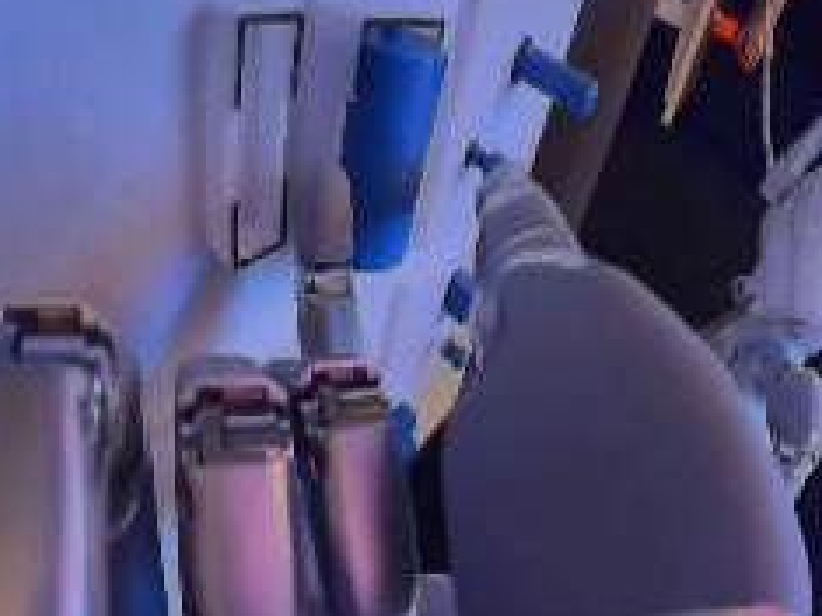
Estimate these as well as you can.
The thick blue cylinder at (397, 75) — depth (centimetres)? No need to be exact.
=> 12
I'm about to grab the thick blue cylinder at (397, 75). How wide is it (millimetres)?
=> 23
